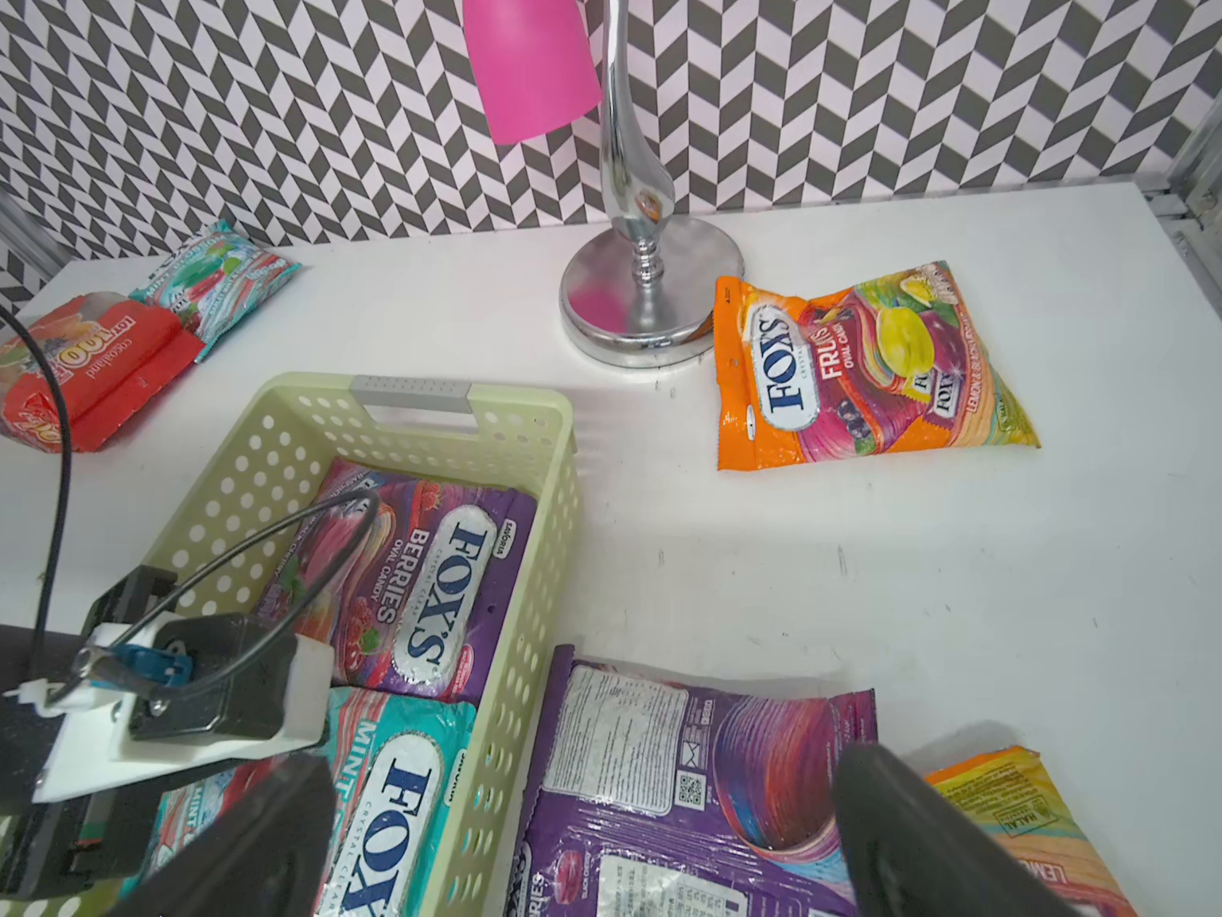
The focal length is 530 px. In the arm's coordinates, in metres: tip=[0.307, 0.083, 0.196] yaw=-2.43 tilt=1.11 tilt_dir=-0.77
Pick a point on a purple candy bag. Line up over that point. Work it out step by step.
Purple candy bag: at (678, 812)
Going straight down, the gripper lands at: (638, 840)
Offset right in the image ≈ 0.018 m
Offset up in the image ≈ 0.009 m
Image right, in the arm's axes = (cos(yaw), sin(yaw)) = (cos(-2.43), sin(-2.43)) = (-0.757, -0.653)
Image up, in the arm's axes = (-sin(yaw), cos(yaw)) = (0.653, -0.757)
Move = offset right * image right + offset up * image up = 0.018 * (-0.757, -0.653) + 0.009 * (0.653, -0.757) = (-0.008, -0.019) m
New position = tip + move = (0.307, 0.083) + (-0.008, -0.019) = (0.299, 0.064) m
Distance to move = sqrt((-0.008)^2 + (-0.019)^2) = 0.021 m
Lined up before moving (within 0.02 m)? 0.021 >= 0.02, so no
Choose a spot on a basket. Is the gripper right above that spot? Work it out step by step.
Basket: at (433, 427)
Going straight down, the gripper lands at: (638, 840)
Offset right in the image ≈ -0.105 m
Offset up in the image ≈ 0.198 m
Image right, in the arm's axes = (cos(yaw), sin(yaw)) = (cos(-2.43), sin(-2.43)) = (-0.757, -0.653)
Image up, in the arm's axes = (-sin(yaw), cos(yaw)) = (0.653, -0.757)
Move = offset right * image right + offset up * image up = -0.105 * (-0.757, -0.653) + 0.198 * (0.653, -0.757) = (0.209, -0.081) m
New position = tip + move = (0.307, 0.083) + (0.209, -0.081) = (0.516, 0.002) m
Distance to move = sqrt(0.209^2 + (-0.081)^2) = 0.224 m
Lined up (within 0.02 m)? 0.224 >= 0.02, so no
